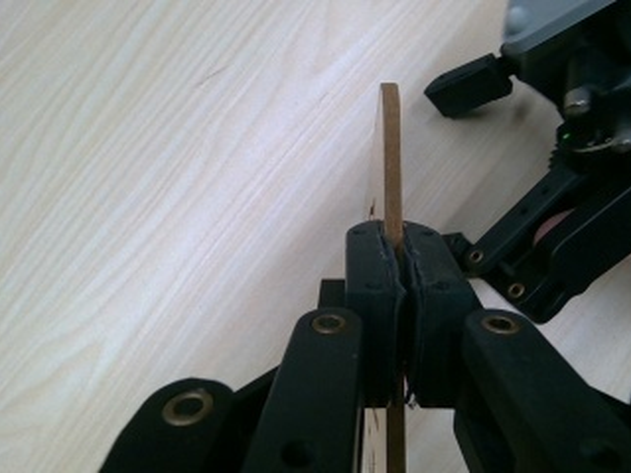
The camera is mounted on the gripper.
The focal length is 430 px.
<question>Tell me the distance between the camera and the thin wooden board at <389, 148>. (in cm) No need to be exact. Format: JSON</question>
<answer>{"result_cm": 11}</answer>
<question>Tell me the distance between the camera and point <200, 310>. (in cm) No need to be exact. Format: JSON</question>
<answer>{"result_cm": 25}</answer>
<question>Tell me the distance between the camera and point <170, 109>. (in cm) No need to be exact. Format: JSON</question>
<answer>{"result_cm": 28}</answer>
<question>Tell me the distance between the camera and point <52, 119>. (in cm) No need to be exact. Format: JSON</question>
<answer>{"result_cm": 29}</answer>
